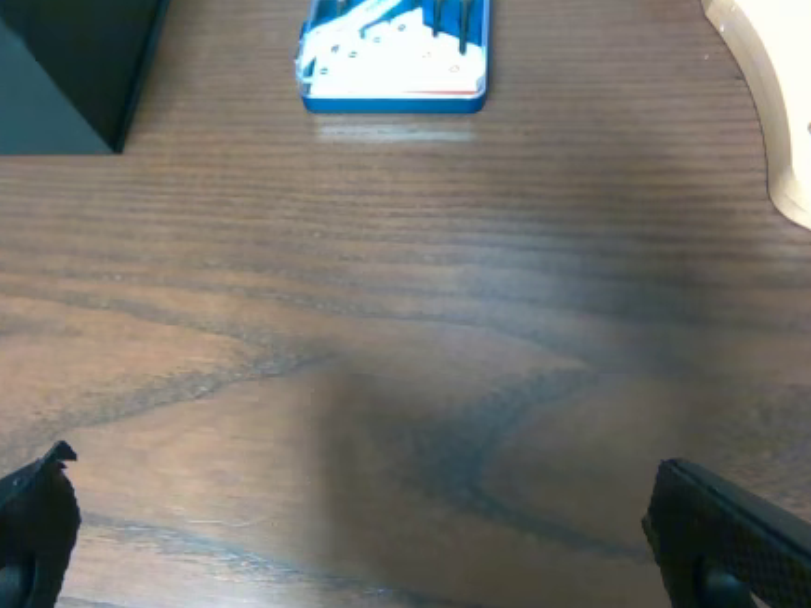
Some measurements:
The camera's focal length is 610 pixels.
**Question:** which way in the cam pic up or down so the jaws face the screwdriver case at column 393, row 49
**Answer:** up

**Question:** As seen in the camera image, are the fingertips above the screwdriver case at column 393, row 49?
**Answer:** no

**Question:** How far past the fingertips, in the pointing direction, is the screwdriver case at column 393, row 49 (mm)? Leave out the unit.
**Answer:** 180

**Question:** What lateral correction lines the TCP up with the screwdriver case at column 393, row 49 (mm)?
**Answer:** 13 right

